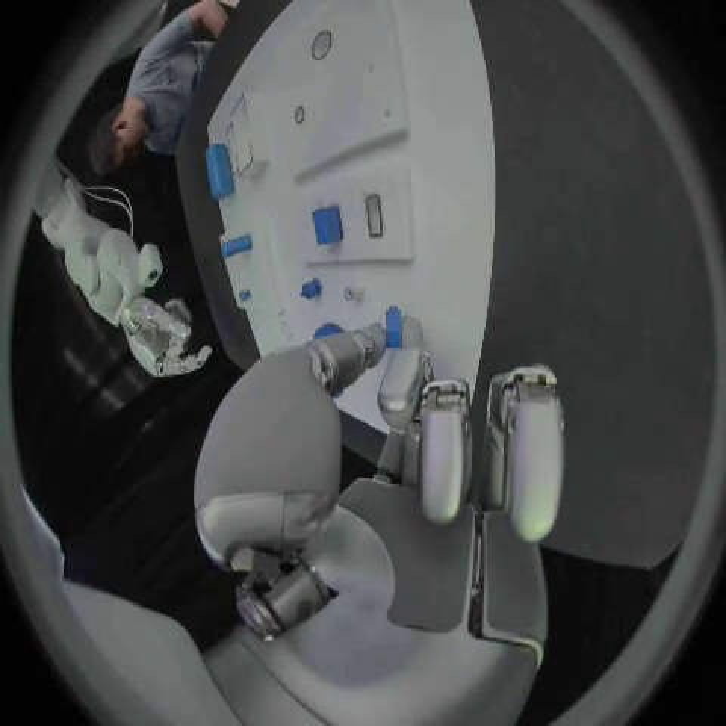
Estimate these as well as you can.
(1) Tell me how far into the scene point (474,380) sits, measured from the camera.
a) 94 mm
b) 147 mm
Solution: b
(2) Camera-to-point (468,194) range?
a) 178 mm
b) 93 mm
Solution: b
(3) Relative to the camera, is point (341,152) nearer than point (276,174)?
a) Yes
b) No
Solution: a
